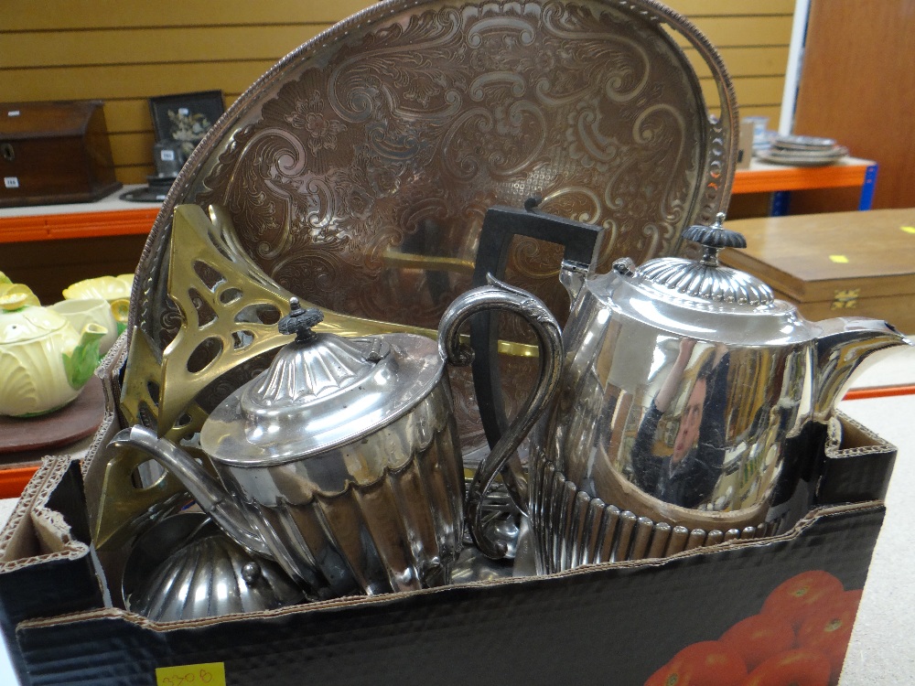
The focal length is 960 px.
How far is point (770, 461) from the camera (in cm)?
49.5
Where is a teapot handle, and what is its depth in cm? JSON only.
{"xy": [532, 405], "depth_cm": 51.6}
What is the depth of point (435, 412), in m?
0.499
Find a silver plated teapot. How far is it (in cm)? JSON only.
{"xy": [353, 452], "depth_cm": 46.6}
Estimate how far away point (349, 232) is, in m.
0.644
